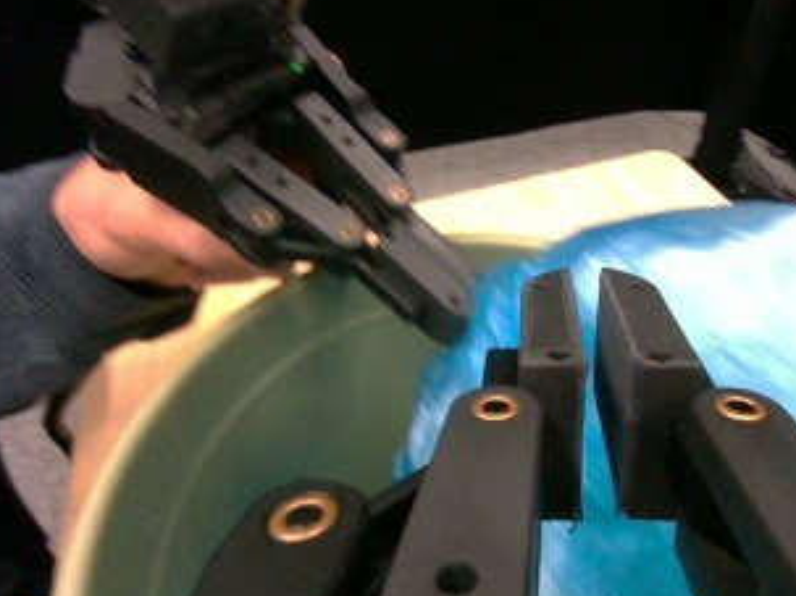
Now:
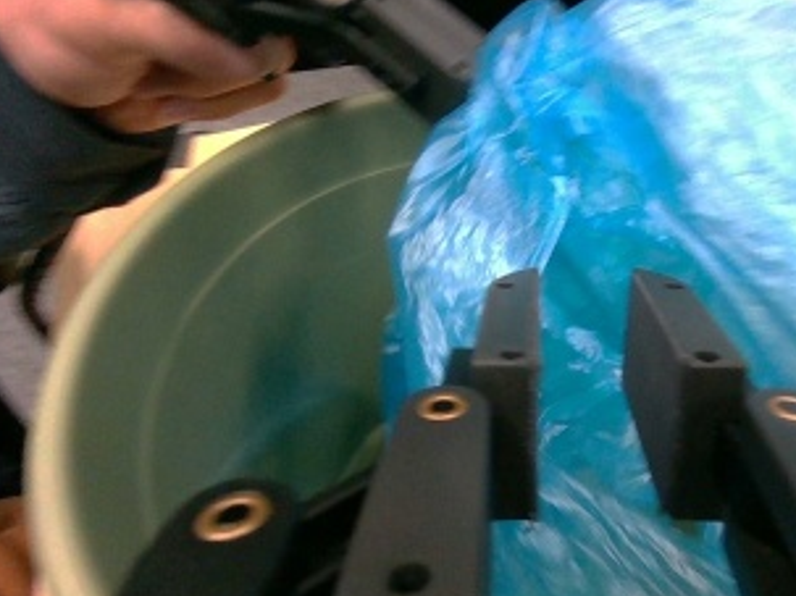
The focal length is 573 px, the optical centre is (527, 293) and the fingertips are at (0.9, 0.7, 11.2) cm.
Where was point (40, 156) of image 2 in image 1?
[85, 312]
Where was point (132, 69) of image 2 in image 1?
[167, 261]
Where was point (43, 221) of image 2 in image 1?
[81, 366]
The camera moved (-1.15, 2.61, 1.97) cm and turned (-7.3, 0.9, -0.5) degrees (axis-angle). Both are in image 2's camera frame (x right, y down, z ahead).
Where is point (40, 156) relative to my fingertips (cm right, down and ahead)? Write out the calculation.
Same point in image 1: (85, 312)
Lens distortion: small
Corrected for the turn = (85, 312) rotated by (7.3, -0.9, 0.5) degrees = (69, 235)
Shift in y = 235 - 156 = 79 px
Pixels from centre = 235 - 293 = -58 px
Depth = (focal length * move down - pixels from centre * move ahead) / shift = (573 * 2.61 - (-58) * 1.97) / 79 = (1495.53 - (-114.26)) / 79 = 1609.79 / 79 = 20.4 cm
Right of the camera ~ -17.5 cm
Down from the camera ~ -4.9 cm
Offset = (right, down, depth) - fingertips = (-17.5, -4.9, 20.4) - (0.9, 0.7, 11.2) = (-18.4, -5.6, 9.2) cm
Between the fingers? no
